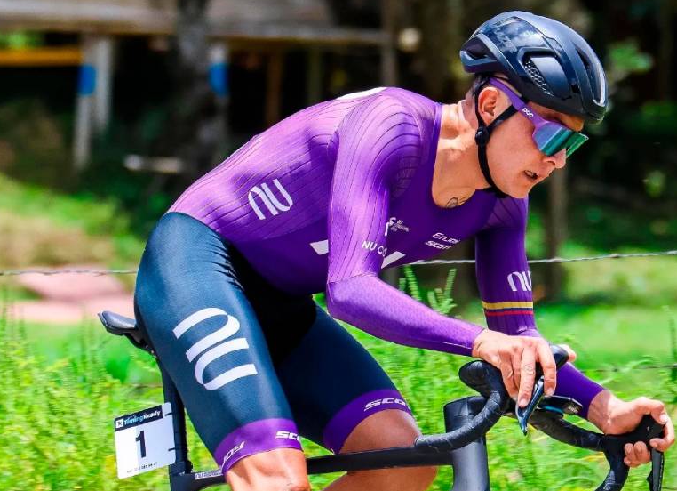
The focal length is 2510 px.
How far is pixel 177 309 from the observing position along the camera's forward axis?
6156 mm

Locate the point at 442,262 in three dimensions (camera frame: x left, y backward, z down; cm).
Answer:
(-41, -974, 7)

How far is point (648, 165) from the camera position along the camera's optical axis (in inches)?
1537

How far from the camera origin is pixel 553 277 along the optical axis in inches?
1190

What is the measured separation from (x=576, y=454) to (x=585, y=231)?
89.3 feet

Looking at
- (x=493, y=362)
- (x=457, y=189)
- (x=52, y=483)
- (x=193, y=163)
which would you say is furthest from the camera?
(x=193, y=163)

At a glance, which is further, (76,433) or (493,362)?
(76,433)

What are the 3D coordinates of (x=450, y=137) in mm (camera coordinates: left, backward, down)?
(-278, -6246, -269)

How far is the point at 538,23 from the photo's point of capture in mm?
6003

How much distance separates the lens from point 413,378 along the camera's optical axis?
29.5 feet

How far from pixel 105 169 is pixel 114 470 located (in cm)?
2519

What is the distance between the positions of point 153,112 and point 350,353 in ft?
98.6

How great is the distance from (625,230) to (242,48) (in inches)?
288

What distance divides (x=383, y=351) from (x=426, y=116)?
10.9ft

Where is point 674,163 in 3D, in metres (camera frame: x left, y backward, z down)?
(-5.20, -38.81, -1.27)

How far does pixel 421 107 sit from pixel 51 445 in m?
2.79

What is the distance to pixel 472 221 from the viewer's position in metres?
6.50

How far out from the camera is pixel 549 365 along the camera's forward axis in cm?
521

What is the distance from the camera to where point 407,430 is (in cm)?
653

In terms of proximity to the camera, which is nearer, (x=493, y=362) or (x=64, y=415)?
(x=493, y=362)

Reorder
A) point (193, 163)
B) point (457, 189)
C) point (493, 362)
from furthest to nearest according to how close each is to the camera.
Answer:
point (193, 163), point (457, 189), point (493, 362)

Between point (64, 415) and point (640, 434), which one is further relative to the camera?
point (64, 415)

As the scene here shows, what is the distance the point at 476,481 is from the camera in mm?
5797
